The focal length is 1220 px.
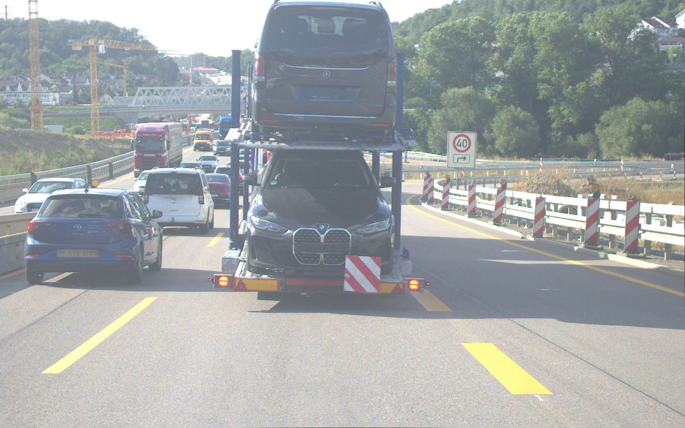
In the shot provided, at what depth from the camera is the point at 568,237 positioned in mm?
33820

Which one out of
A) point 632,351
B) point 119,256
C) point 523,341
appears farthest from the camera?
point 119,256

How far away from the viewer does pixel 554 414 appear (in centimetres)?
834

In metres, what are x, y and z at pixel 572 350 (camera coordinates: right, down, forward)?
(2.19, 1.32, 11.51)

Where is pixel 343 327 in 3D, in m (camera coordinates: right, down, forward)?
(0.03, 1.27, 13.18)

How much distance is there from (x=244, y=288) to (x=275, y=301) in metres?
1.30

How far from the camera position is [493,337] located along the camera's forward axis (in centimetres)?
1252

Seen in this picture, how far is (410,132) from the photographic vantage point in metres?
18.0

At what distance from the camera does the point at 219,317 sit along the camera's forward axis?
1412 centimetres

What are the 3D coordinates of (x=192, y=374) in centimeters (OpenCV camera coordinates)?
(-120, 134, 998)

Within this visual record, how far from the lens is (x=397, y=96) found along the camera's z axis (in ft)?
49.1

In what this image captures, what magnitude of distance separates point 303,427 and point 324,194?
7322 millimetres

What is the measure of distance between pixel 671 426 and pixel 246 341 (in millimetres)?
5143

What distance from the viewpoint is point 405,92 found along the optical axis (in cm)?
1504

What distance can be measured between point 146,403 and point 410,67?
10086 millimetres

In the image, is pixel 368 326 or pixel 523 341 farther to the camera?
pixel 368 326

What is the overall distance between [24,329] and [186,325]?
172 centimetres

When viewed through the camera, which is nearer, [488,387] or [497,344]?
[488,387]

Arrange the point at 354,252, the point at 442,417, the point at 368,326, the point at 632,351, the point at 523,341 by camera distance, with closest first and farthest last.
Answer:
the point at 442,417 < the point at 632,351 < the point at 523,341 < the point at 368,326 < the point at 354,252

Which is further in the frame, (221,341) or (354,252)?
(354,252)

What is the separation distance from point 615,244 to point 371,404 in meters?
22.2

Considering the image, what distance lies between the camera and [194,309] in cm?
1489

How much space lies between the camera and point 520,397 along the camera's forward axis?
893cm
